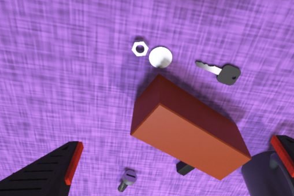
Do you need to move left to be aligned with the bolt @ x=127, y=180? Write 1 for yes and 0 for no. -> 1
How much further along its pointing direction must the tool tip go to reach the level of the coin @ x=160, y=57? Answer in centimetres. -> 10.5 cm.
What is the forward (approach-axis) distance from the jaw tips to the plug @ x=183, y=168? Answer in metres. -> 0.094 m.
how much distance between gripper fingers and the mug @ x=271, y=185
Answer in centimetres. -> 19.2 cm.
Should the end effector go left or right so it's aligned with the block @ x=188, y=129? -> Right.
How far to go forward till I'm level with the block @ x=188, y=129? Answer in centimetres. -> 5.6 cm.
